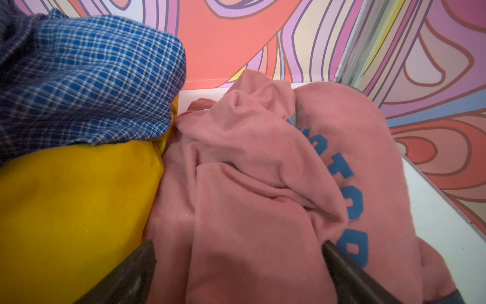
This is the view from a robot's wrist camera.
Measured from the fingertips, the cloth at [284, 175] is 5 cm away.
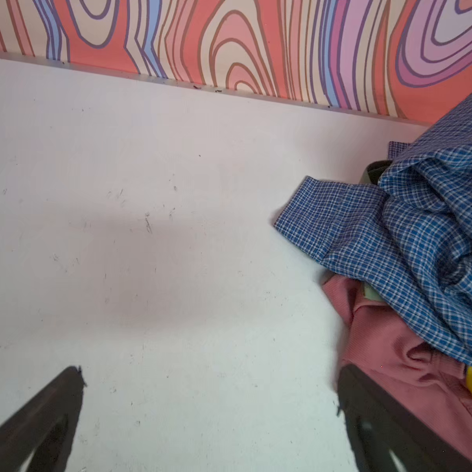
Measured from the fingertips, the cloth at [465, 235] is 25 cm away.
